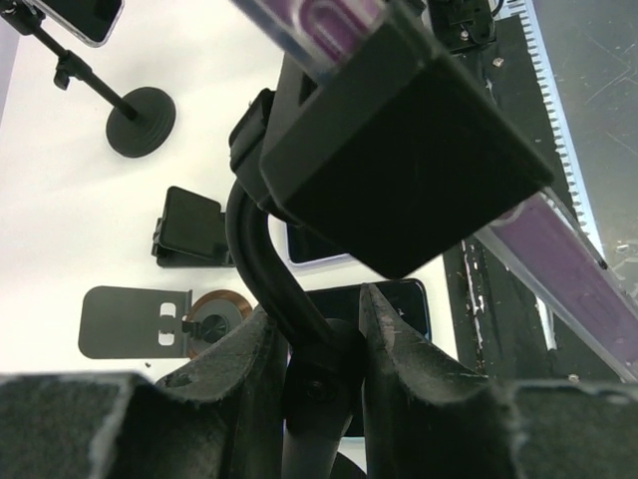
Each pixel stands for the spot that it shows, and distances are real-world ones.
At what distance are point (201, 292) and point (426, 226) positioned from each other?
0.487 metres

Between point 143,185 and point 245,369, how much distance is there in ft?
1.936

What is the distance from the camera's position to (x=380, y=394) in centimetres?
8.4

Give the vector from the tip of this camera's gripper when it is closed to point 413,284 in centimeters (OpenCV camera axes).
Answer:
(9.5, 2.8, 29.2)

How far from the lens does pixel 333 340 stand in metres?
0.111

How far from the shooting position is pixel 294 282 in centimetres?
10.8

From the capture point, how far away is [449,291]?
438 millimetres

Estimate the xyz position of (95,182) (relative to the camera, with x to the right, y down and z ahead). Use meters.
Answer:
(-0.330, -0.085, 0.643)

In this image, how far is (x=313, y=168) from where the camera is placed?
0.222 ft

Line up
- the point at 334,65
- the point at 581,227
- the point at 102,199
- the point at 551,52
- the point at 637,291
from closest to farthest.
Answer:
the point at 334,65
the point at 637,291
the point at 581,227
the point at 551,52
the point at 102,199

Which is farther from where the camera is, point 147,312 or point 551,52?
point 551,52

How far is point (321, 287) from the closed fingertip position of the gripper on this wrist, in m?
0.333

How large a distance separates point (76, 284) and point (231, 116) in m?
0.314

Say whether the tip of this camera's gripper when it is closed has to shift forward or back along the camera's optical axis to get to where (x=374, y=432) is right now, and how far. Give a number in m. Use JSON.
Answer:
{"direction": "back", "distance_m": 0.056}

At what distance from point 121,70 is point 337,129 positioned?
756 millimetres

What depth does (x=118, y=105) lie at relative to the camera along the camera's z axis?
0.600 m

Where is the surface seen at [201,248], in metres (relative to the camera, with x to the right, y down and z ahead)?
(-0.130, 0.011, 0.482)

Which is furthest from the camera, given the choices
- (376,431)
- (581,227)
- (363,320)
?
(581,227)

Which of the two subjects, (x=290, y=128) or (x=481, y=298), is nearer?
(x=290, y=128)

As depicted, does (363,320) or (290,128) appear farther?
(363,320)

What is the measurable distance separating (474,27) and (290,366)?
1.725ft

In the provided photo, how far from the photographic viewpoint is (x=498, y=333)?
410mm

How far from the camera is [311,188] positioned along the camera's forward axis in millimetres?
69

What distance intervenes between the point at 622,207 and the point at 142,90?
640 mm

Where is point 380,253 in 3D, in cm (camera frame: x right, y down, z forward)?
(1.1, 0.3, 7.9)

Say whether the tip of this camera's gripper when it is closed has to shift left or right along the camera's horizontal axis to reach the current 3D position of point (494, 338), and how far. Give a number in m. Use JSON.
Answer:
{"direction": "right", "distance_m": 0.168}

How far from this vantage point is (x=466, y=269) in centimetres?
43.9
